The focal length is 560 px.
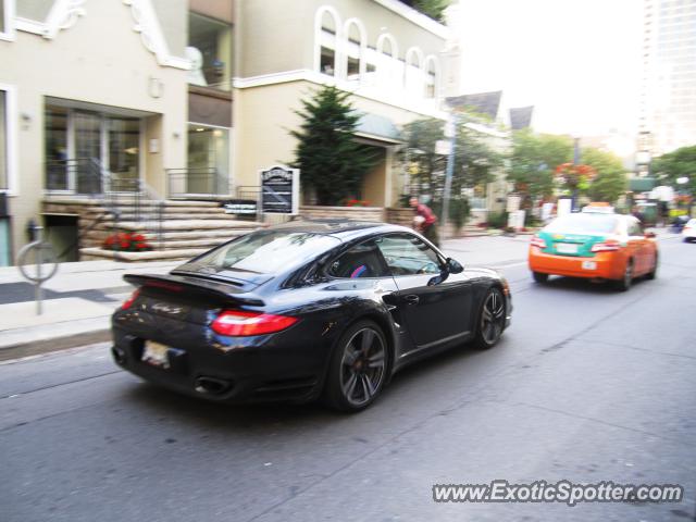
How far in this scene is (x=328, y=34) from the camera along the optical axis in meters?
20.1

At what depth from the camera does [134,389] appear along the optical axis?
4.73 meters

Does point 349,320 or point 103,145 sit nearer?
point 349,320

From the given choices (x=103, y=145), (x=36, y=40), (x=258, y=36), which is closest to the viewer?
(x=36, y=40)

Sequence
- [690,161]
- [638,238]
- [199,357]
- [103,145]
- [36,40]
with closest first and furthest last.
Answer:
[199,357] < [638,238] < [36,40] < [103,145] < [690,161]

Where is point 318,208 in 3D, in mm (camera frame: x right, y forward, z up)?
(-970, 18234, 1711)

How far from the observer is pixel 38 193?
13.7 meters

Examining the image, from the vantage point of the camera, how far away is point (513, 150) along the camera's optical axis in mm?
30656

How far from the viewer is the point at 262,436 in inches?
154

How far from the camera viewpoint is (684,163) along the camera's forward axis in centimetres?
5862

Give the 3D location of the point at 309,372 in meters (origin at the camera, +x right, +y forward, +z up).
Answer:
(-0.27, 3.92, -0.78)

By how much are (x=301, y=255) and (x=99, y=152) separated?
46.6 ft

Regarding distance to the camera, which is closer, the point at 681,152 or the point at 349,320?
the point at 349,320

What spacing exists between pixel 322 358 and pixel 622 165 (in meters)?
44.2

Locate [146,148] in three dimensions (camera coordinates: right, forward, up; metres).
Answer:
(-6.15, 17.12, 3.43)

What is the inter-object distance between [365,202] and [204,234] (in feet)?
28.1

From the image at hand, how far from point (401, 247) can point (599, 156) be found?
39.1 meters

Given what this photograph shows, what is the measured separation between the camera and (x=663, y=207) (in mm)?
47125

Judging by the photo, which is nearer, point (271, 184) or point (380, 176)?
point (271, 184)

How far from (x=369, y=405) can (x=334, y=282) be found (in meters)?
1.03

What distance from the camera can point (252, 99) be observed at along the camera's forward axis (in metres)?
20.3

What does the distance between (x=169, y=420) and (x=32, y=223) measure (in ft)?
37.1

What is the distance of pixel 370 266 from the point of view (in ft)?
15.7
